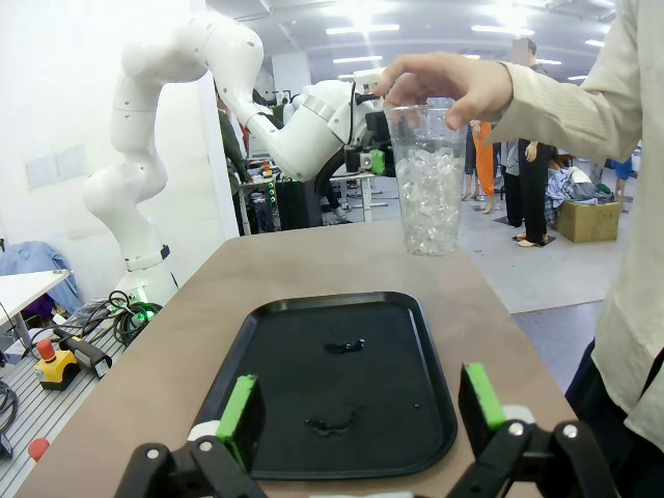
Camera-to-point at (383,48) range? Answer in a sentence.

In camera coordinates, the point at (383,48) has a depth of 510 centimetres.

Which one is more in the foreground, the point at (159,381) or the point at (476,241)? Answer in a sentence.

Of the point at (159,381) and the point at (476,241), the lower depth value goes to the point at (159,381).

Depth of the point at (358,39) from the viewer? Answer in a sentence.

Relative to the camera, the point at (358,39) sits at a depth of 501 centimetres.

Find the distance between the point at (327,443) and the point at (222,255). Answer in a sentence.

The actual distance between the point at (327,443) and the point at (222,255) is close to 65 centimetres.

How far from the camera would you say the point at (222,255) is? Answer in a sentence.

The point at (222,255) has a depth from the camera of 89 centimetres.

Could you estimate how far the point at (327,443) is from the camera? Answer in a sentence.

Relative to the camera, the point at (327,443) sits at a depth of 33 centimetres.

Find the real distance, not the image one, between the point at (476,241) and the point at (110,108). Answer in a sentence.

Between the point at (476,241) and the point at (110,108), the distance is 305 centimetres.

